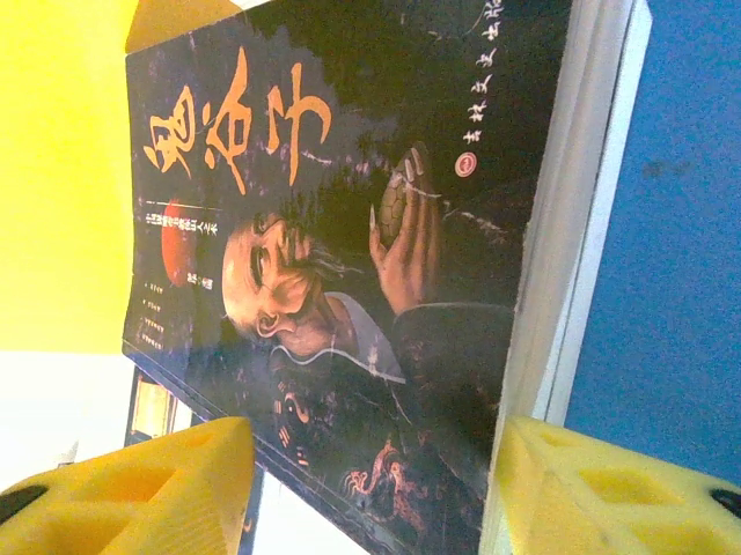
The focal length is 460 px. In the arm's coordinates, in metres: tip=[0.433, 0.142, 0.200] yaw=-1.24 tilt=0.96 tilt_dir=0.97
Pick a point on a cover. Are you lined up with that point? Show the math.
Cover: pixel (338, 155)
Spot straight below the gripper: (402, 437)
Offset right in the image ≈ -0.012 m
Offset up in the image ≈ 0.069 m
Image right, in the arm's axes = (cos(yaw), sin(yaw)) = (cos(-1.24), sin(-1.24)) = (0.325, -0.946)
Image up, in the arm's axes = (-sin(yaw), cos(yaw)) = (0.946, 0.325)
Move = offset right × image right + offset up × image up = -0.012 × (0.325, -0.946) + 0.069 × (0.946, 0.325) = (0.061, 0.034) m
Goal = tip + move = (0.433, 0.142) + (0.061, 0.034) = (0.494, 0.176) m
Distance to move = √(0.061² + 0.034²) = 0.070 m
Lined up (within 0.02 m)? 0.070 ≥ 0.02, so no
